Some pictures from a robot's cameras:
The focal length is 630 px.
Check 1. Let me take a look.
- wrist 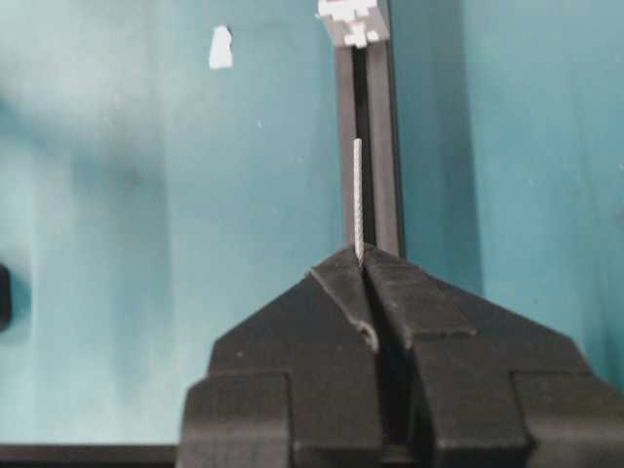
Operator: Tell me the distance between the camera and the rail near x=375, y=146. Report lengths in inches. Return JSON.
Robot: {"estimate_in": 8.9}
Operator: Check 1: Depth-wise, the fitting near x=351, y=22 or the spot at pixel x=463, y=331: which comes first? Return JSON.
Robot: {"estimate": "spot at pixel x=463, y=331"}
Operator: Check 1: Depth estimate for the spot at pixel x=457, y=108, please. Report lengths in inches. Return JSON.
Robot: {"estimate_in": 10.0}
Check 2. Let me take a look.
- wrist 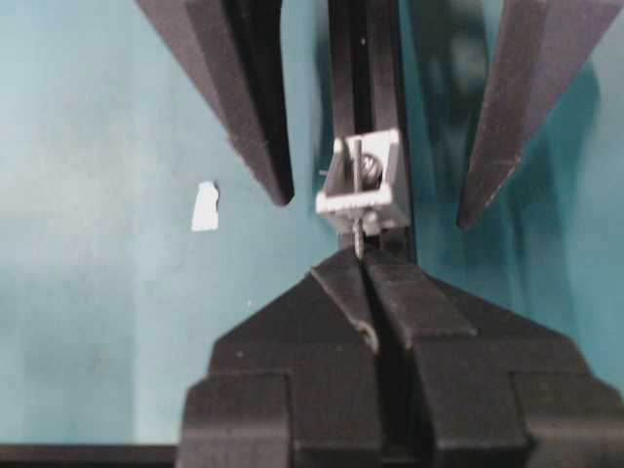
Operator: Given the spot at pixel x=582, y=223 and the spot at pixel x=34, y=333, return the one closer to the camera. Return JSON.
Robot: {"estimate": "spot at pixel x=582, y=223"}
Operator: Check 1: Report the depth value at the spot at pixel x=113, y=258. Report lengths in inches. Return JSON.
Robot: {"estimate_in": 10.9}
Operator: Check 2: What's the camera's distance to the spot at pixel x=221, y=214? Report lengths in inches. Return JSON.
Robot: {"estimate_in": 9.0}
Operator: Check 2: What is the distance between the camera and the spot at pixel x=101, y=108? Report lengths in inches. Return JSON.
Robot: {"estimate_in": 9.8}
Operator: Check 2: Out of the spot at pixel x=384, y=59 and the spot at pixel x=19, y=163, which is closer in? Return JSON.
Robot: {"estimate": "spot at pixel x=384, y=59"}
